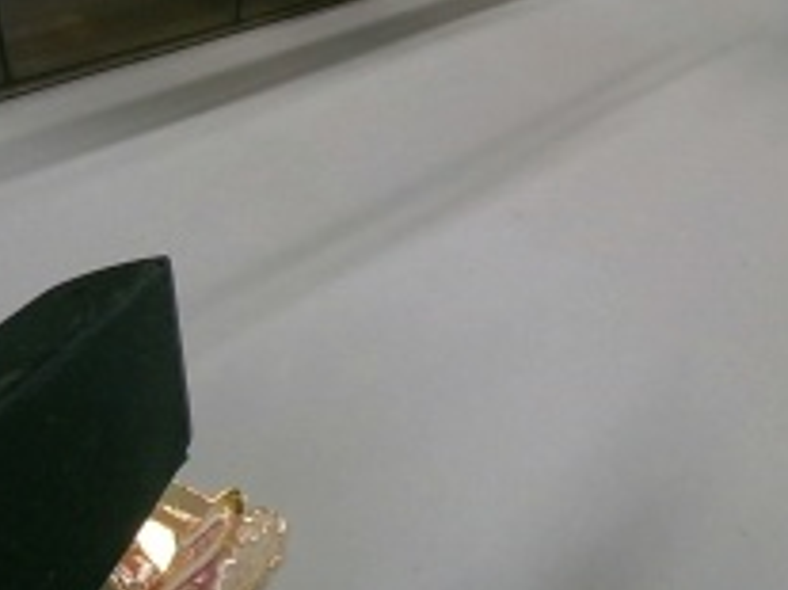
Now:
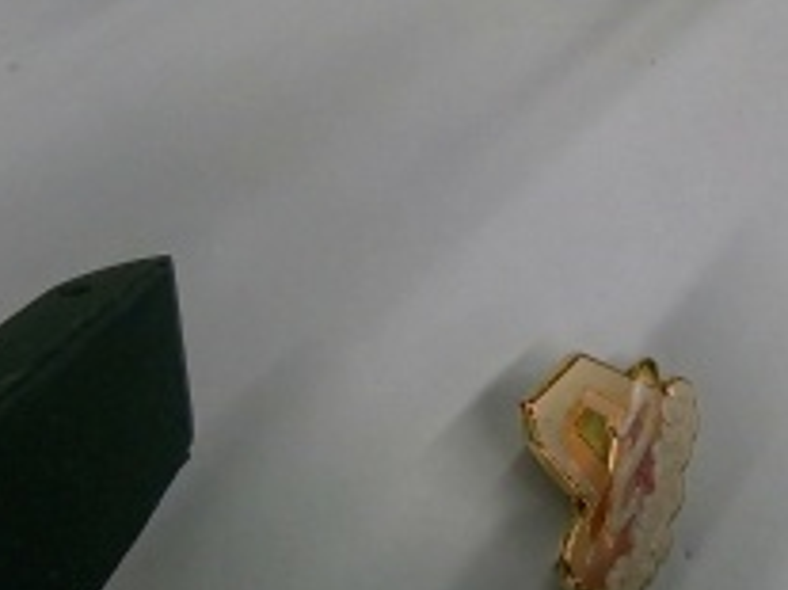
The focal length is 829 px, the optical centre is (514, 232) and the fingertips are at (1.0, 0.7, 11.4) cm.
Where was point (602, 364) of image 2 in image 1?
[185, 490]
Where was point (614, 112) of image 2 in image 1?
[295, 308]
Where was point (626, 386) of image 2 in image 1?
[203, 508]
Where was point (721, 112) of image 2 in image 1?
[395, 312]
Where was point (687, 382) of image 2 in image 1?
[266, 512]
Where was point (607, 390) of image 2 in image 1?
[182, 509]
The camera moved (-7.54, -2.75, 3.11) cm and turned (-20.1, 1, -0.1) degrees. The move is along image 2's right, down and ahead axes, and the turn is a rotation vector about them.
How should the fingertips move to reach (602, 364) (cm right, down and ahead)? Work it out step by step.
Match in image 1: (185, 490)
Lens distortion: small
With the camera's turn undone = (185, 490) rotated by (20.1, -1, 0.1) degrees = (183, 191)
Shift in x = 183 − 602 = -419 px
Pixels from centre = 183 − 514 = -331 px
Depth = (focal length × move right − pixels from centre × move ahead) ÷ shift = (829 × (-7.54) − (-331) × 3.11) ÷ (-419) = (-6250.66 − (-1029.41)) ÷ (-419) = -5221.25 ÷ (-419) = 12.5 cm
Right of the camera = (x − centre x) × depth ÷ focal length = (602 − 514) × 12.5 ÷ 829 = 1.3 cm
Down from the camera = (y − centre y) × depth ÷ focal length = (364 − 232) × 12.5 ÷ 829 = 2.0 cm
Offset = (right, down, depth) − fingertips = (1.3, 2.0, 12.5) − (1.0, 0.7, 11.4) = (0.3, 1.3, 1.1) cm
Is that point where the fingertips would close? maybe
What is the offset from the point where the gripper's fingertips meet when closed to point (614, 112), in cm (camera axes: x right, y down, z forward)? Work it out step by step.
Match in image 1: (295, 308)
Lens distortion: small
With the camera's turn undone = (295, 308) rotated by (20.1, -1, 0.1) degrees = (273, 11)
Shift in x = 273 − 614 = -341 px
Pixels from centre = 273 − 514 = -241 px
Depth = (focal length × move right − pixels from centre × move ahead) ÷ shift = (829 × (-7.54) − (-241) × 3.11) ÷ (-341) = (-6250.66 − (-749.51)) ÷ (-341) = -5501.15 ÷ (-341) = 16.1 cm
Right of the camera = (x − centre x) × depth ÷ focal length = (614 − 514) × 16.1 ÷ 829 = 1.9 cm
Down from the camera = (y − centre y) × depth ÷ focal length = (112 − 232) × 16.1 ÷ 829 = -2.3 cm
Offset = (right, down, depth) − fingertips = (1.9, -2.3, 16.1) − (1.0, 0.7, 11.4) = (0.9, -3.0, 4.7) cm
Is that point where the fingertips would close? no
